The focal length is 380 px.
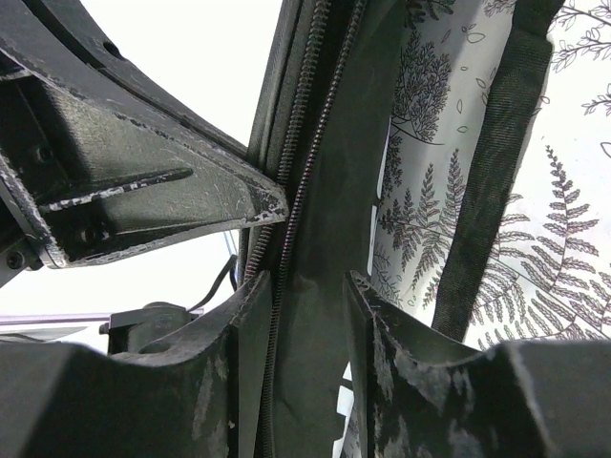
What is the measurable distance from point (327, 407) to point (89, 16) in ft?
0.659

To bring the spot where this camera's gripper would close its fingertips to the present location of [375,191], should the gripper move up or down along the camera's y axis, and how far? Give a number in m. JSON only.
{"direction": "up", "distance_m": 0.039}

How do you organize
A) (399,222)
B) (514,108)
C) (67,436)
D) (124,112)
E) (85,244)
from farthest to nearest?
(399,222), (514,108), (85,244), (124,112), (67,436)

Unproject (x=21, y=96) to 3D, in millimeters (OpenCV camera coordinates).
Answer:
(-88, -42, 113)

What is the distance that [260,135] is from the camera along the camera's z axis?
0.407ft

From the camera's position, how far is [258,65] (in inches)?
20.64

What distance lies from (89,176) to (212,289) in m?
0.297

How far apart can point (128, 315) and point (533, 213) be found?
1.074 feet

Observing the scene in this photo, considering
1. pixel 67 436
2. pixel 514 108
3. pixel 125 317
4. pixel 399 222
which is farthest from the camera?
pixel 125 317

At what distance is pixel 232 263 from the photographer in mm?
426

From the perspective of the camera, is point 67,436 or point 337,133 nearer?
point 67,436

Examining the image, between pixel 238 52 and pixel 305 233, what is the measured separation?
17.68 inches

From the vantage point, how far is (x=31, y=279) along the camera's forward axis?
0.607m

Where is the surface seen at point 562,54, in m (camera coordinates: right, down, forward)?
(0.096, -0.068, 0.140)

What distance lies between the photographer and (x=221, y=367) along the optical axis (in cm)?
7.4

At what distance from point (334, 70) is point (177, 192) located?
0.216 ft

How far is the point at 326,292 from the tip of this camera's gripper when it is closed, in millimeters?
21

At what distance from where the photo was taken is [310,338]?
171mm

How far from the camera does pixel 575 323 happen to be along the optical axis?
13.1cm

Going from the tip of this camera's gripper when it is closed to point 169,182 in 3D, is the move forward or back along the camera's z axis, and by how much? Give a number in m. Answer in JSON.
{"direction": "back", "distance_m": 0.023}

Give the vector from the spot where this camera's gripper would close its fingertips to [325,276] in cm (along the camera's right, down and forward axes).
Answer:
(0.9, 0.0, 1.5)

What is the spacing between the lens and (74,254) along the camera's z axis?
0.128 meters

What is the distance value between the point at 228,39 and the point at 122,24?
0.421 ft

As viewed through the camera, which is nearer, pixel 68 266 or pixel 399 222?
pixel 68 266

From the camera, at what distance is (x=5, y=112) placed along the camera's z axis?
0.354 feet

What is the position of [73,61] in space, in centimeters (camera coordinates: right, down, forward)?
(-7.0, -5.1, 10.9)

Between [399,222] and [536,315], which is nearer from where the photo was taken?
[536,315]
